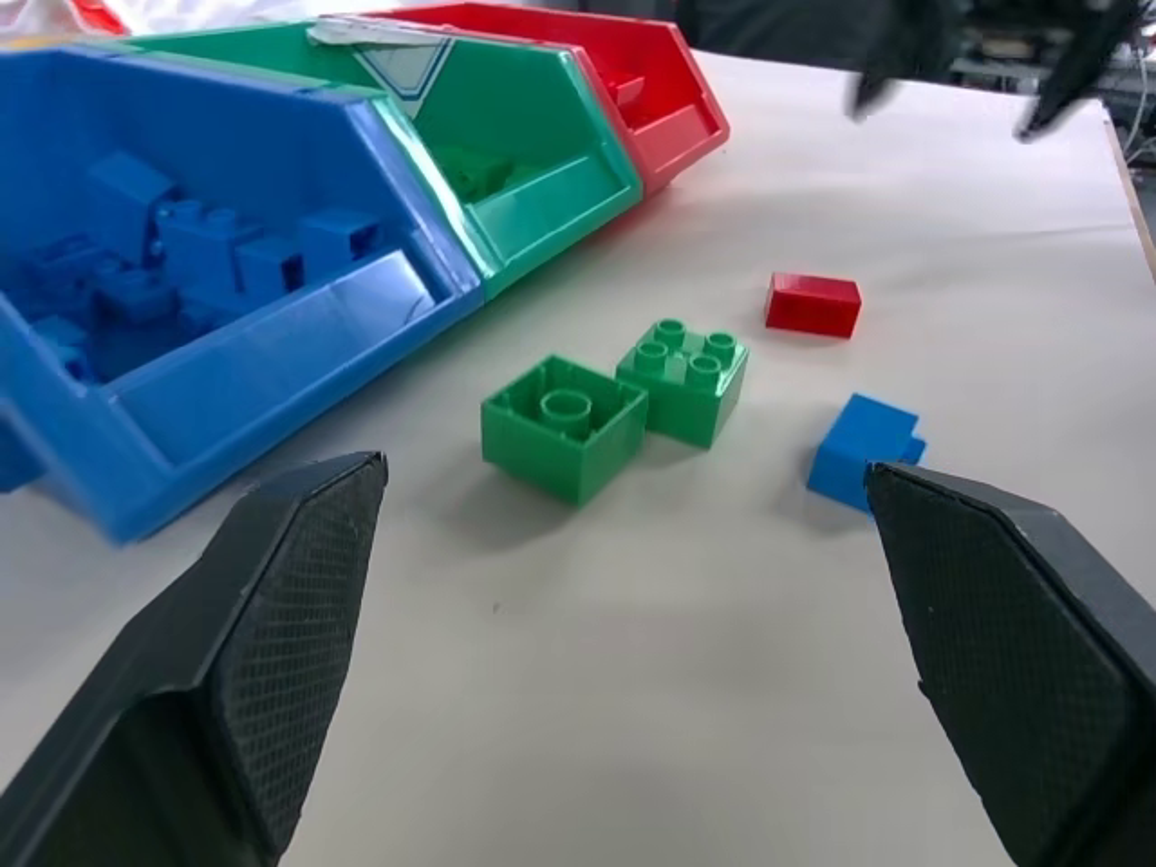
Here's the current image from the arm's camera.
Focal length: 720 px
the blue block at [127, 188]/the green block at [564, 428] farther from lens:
the blue block
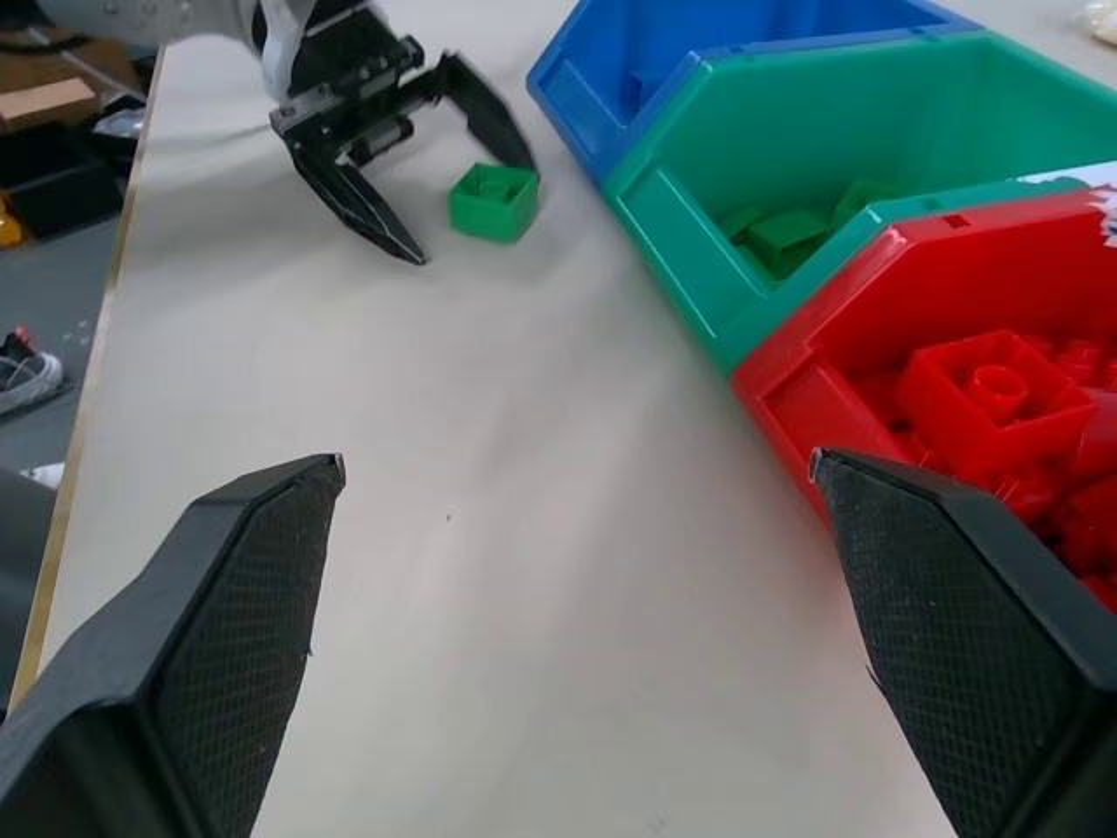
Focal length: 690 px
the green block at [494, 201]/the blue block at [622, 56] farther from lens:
the blue block
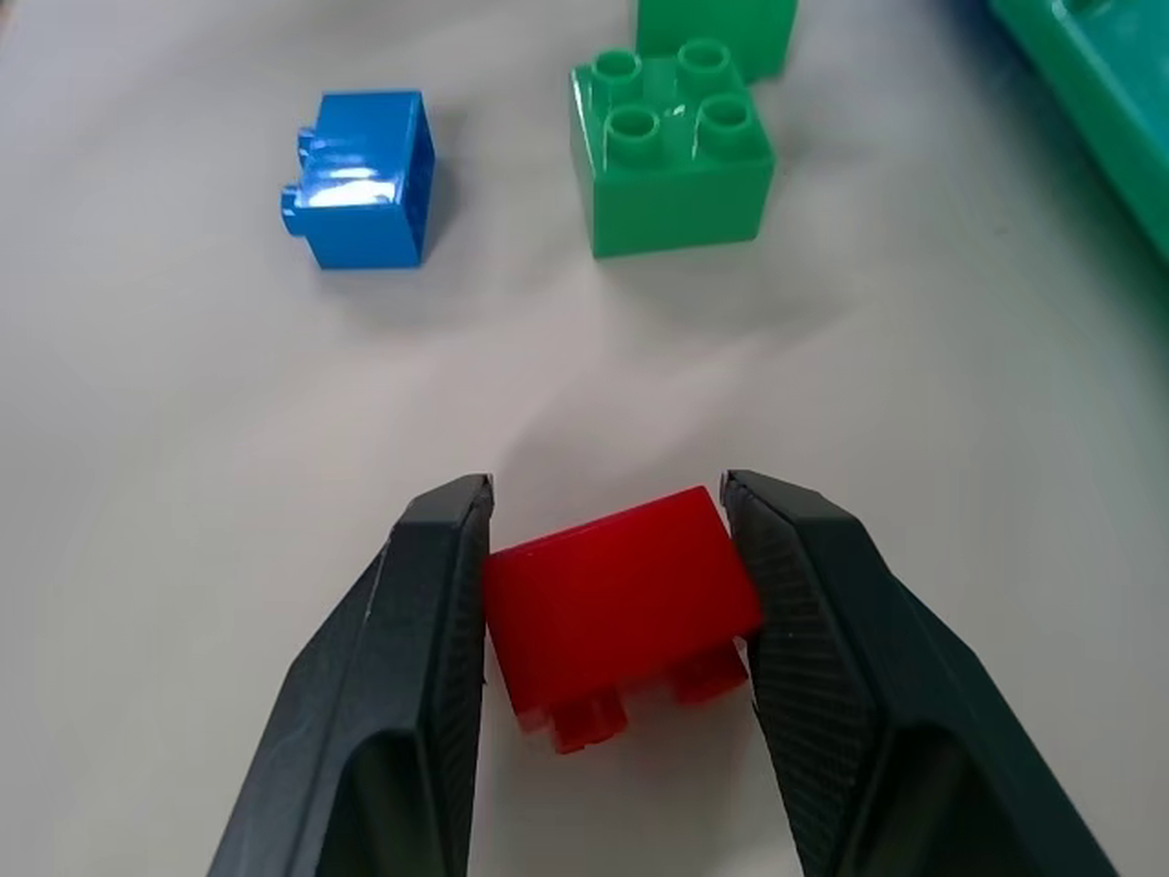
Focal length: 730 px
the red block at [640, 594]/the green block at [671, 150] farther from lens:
the green block
